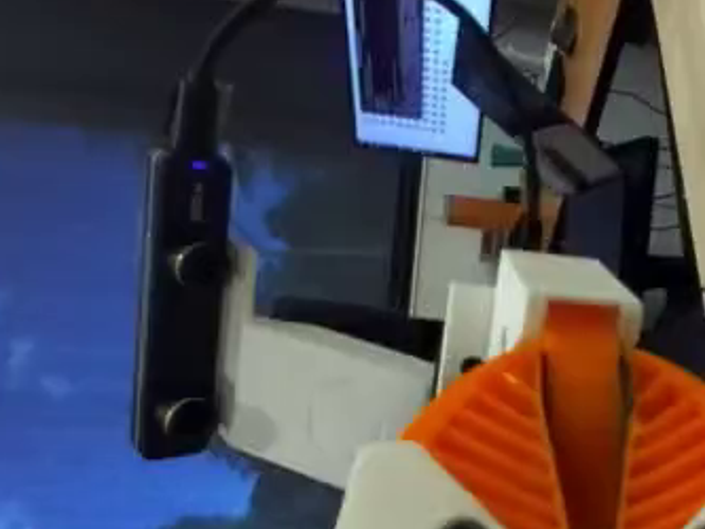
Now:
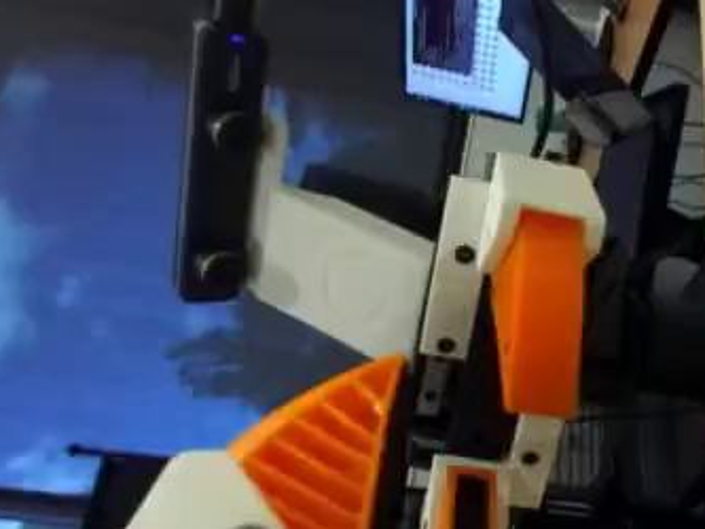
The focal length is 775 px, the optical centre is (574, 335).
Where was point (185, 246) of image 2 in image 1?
[144, 397]
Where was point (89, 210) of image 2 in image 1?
[36, 284]
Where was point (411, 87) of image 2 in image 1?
[362, 136]
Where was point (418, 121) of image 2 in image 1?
[371, 166]
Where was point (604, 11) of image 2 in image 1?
[551, 47]
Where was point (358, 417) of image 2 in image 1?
on the gripper
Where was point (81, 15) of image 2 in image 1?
[13, 84]
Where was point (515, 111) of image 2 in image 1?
[469, 151]
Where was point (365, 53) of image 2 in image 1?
[312, 101]
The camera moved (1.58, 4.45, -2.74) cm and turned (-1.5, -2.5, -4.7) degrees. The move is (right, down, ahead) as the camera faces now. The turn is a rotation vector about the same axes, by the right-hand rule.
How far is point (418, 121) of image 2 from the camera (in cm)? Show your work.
In image 1: (371, 166)
Lens distortion: small
Corrected for the turn = (371, 166) rotated by (1.5, 2.5, 4.7) degrees = (421, 132)
Disparity in y = 132 - 121 = 11 px
Pixels from centre = 132 - 335 = -203 px
Depth = (focal length * move down - pixels from centre * move ahead) / disparity = (775 * 4.45 - (-203) * (-2.74)) / 11 = (3448.75 - 556.22) / 11 = 2892.53 / 11 = 263.0 cm
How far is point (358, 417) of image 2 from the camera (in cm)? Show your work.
In image 1: it moves with the camera, so can't triangulate
Estimated depth: about 14.6 cm
